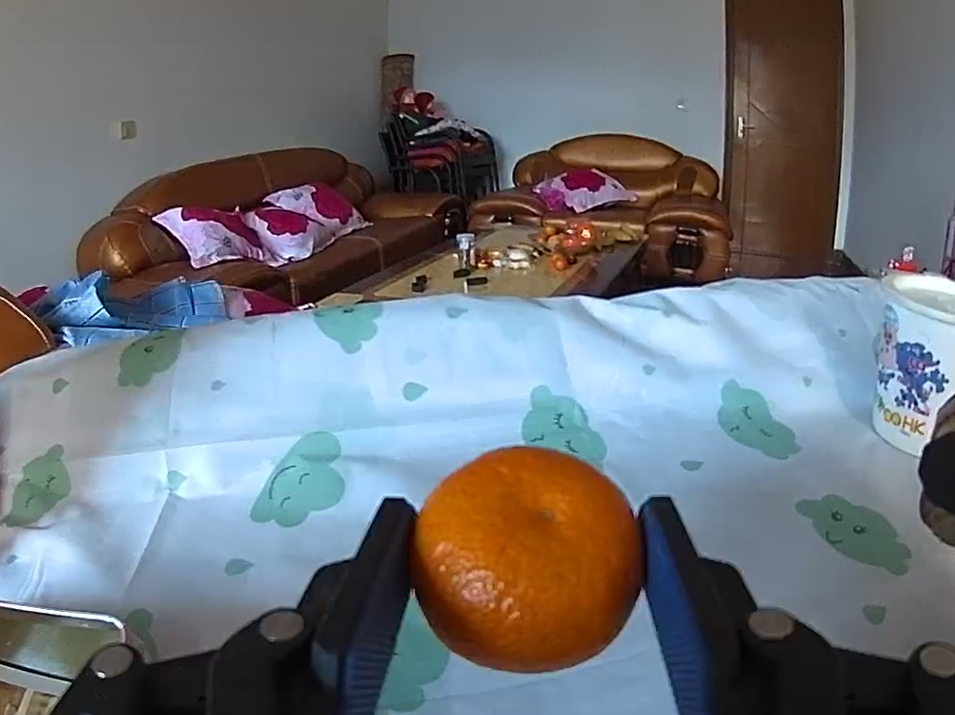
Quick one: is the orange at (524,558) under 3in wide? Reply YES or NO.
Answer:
YES
